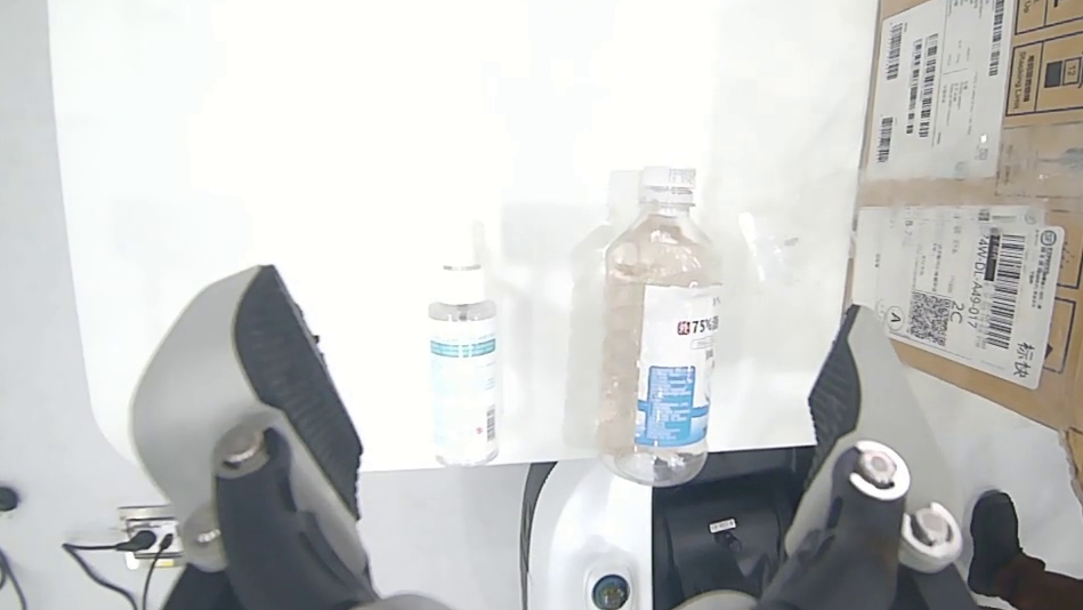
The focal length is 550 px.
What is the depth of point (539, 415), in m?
0.355
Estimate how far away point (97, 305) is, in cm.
29.7
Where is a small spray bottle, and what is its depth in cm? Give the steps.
Location: (462, 318)
Edge pixels: (460, 240), (467, 464)
Apparent size = √((467 − 460)² + (464 − 240)²) = 224 px
Actual size ≈ 13.0 cm
Depth = focal length × actual size ÷ apparent size = 550 × 13.0 ÷ 224 = 31.9 cm
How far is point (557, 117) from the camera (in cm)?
32.3
